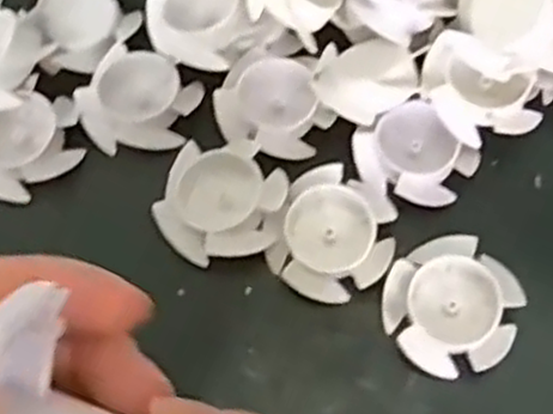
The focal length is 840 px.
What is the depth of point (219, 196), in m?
0.27
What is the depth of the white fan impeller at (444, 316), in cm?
26.0
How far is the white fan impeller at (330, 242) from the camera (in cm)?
26.8
